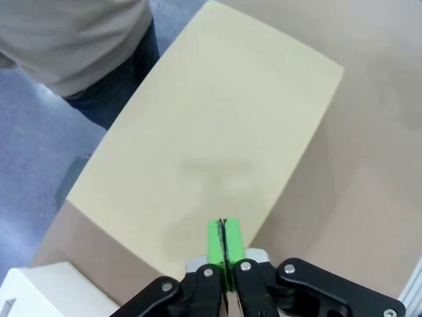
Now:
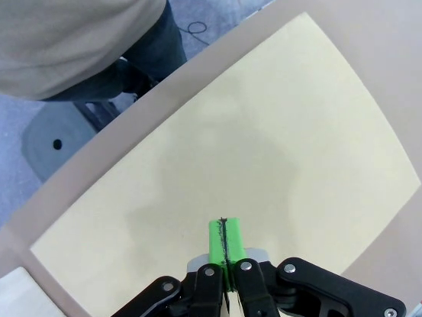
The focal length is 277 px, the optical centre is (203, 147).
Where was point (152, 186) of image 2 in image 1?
[143, 123]
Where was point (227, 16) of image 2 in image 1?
hidden
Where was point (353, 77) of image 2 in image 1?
[254, 22]
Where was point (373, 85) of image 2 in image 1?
[301, 37]
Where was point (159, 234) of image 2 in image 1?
[154, 153]
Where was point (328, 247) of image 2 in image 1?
[281, 132]
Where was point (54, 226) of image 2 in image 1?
[84, 173]
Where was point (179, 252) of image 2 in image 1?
[171, 162]
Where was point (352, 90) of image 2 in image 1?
[256, 29]
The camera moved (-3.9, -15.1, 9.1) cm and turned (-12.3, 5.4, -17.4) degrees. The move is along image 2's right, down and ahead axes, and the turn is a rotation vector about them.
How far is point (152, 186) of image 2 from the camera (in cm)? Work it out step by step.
In image 1: (143, 123)
Lens distortion: small
Corrected for the turn = (143, 123) rotated by (12.3, -5.4, 17.4) degrees = (132, 38)
Parallax in y = 38 − 186 = -148 px
Pixels from centre = 38 − 147 = -109 px
Depth = (focal length × move down − pixels from centre × move ahead) / parallax = (277 × (-15.1) − (-109) × 9.1) / (-148) = (-4182.7 − (-991.9)) / (-148) = -3190.8 / (-148) = 21.6 cm
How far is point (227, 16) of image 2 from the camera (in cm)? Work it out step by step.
In image 1: hidden, so can't triangulate
Depth ≈ 120.3 cm
